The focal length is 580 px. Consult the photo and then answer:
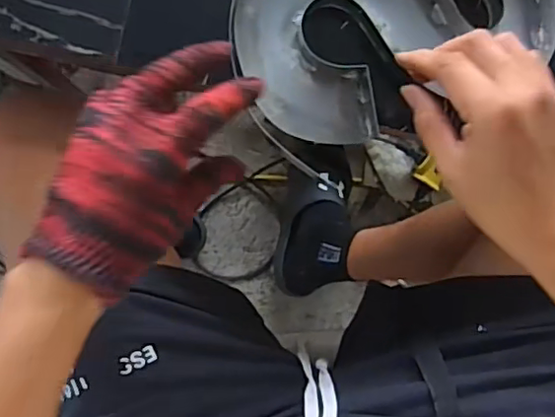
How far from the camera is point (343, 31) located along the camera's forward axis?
458 mm

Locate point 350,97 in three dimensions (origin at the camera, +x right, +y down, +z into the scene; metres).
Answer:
(0.060, -0.090, 0.457)

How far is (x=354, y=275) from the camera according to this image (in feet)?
2.837

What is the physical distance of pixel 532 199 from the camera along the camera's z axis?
1.065 feet

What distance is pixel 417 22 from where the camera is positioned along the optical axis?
466 millimetres

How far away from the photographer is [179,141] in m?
0.347

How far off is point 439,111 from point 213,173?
151mm

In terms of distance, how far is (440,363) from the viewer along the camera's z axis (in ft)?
1.719

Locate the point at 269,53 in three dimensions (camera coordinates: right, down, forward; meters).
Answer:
(-0.004, -0.122, 0.452)

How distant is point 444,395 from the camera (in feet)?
1.648

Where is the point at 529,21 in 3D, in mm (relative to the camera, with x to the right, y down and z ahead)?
(214, -159, 470)

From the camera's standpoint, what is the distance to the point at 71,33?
442 millimetres

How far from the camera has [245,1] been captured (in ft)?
1.480
